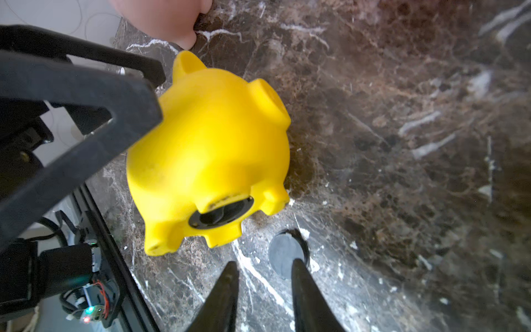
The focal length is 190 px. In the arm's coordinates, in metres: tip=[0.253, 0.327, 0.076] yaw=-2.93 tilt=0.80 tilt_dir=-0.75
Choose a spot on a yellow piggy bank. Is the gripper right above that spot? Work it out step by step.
Yellow piggy bank: at (207, 166)
Where the gripper would land: (306, 245)
Gap right in the picture ≈ -0.014 m
Gap up in the picture ≈ 0.048 m
Picture right, in the arm's axes = (cos(yaw), sin(yaw)) = (cos(-2.93), sin(-2.93)) = (-0.978, -0.210)
Picture up, in the arm's axes = (-sin(yaw), cos(yaw)) = (0.210, -0.978)
Move = gap right × picture right + gap up × picture up = -0.014 × (-0.978, -0.210) + 0.048 × (0.210, -0.978) = (0.024, -0.044) m
Target = tip + move = (0.253, 0.327) + (0.024, -0.044) = (0.277, 0.283) m
Distance to move = √(0.024² + (-0.044)²) = 0.050 m
Lined up (within 0.02 m)? 0.050 ≥ 0.02, so no
